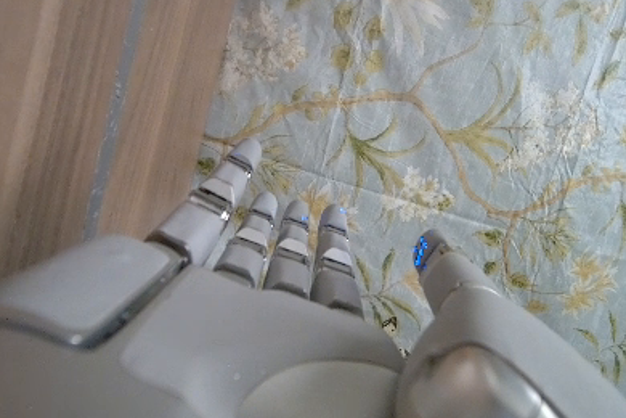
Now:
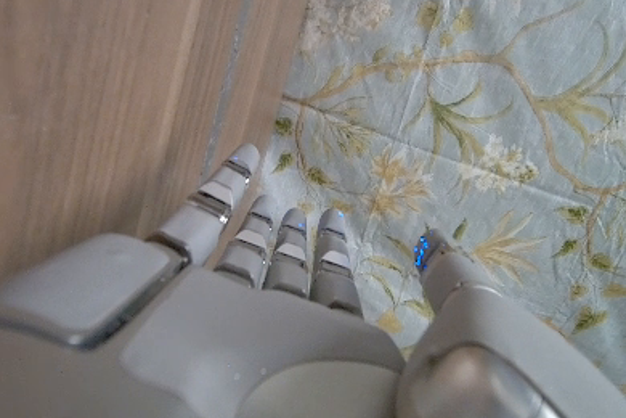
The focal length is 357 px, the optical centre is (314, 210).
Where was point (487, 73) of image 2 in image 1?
[400, 110]
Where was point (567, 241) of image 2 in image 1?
[487, 264]
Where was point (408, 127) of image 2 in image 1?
[331, 163]
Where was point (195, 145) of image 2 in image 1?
[68, 197]
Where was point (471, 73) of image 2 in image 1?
[385, 110]
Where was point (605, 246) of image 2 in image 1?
[521, 266]
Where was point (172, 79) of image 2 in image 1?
[17, 131]
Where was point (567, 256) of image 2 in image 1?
[489, 277]
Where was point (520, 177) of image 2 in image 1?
[439, 205]
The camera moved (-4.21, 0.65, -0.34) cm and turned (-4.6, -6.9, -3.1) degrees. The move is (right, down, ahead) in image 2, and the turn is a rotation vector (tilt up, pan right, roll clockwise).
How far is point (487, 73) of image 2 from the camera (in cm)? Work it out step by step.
Match in image 1: (400, 110)
Lens distortion: small, but non-square pixels can throw off triangulation
Estimated depth: about 46.9 cm
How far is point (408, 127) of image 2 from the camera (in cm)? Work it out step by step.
Match in image 1: (331, 163)
Lens distortion: small, but non-square pixels can throw off triangulation
Estimated depth: about 50.0 cm
